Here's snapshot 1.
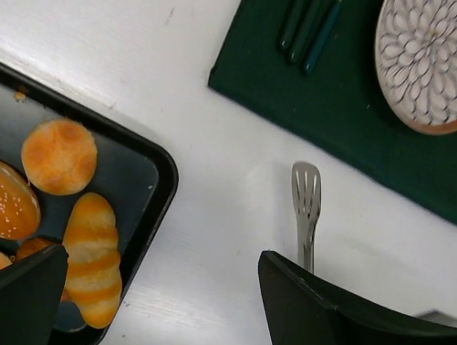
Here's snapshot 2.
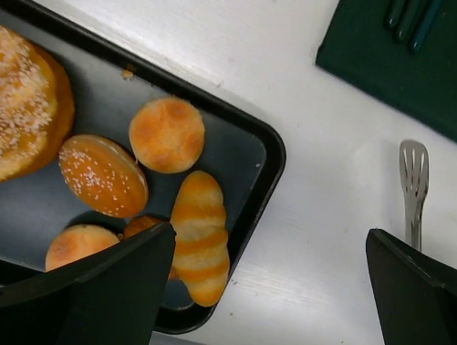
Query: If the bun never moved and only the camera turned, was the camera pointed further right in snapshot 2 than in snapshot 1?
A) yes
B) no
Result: B
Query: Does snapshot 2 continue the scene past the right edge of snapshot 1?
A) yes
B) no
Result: B
